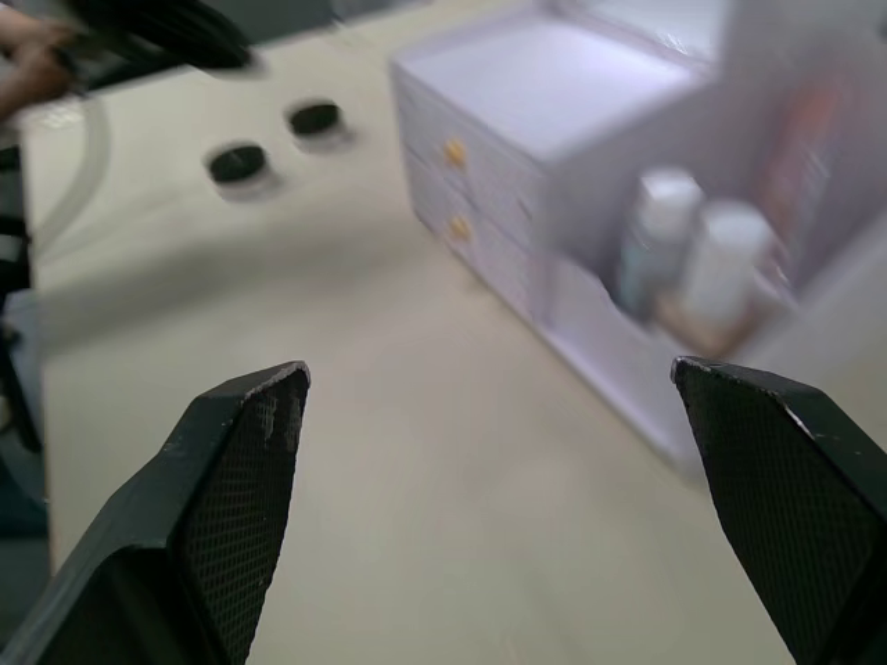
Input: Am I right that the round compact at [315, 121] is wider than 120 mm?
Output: no
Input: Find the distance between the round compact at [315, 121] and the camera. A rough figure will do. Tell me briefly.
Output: Seen from the camera, the round compact at [315, 121] lies at a depth of 528 mm.
